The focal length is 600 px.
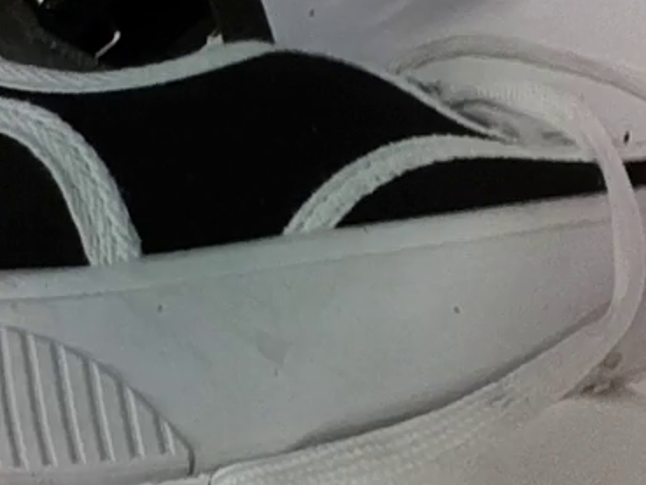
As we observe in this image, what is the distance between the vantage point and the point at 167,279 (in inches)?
3.40

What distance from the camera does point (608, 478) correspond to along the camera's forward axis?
0.560 feet

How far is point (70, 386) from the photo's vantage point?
82 millimetres

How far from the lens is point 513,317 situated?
9.5cm

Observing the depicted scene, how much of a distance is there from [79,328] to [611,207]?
0.299 feet

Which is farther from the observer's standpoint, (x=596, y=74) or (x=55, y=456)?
(x=596, y=74)

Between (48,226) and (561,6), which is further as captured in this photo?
(561,6)

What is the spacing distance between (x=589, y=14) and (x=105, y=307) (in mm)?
253

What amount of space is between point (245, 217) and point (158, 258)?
1.5 cm

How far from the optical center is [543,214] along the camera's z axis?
98 mm

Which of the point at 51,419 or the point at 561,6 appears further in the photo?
the point at 561,6

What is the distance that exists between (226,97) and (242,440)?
55mm

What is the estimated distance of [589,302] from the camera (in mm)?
98

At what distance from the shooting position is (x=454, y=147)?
3.96 inches

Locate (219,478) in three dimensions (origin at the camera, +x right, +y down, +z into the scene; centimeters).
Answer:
(-1.5, 3.6, 8.6)

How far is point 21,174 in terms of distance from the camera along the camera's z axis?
88mm

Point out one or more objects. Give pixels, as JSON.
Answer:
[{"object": "white lace", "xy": [436, 449]}]

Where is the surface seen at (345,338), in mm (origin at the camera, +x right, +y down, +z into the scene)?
(4, 14, 90)
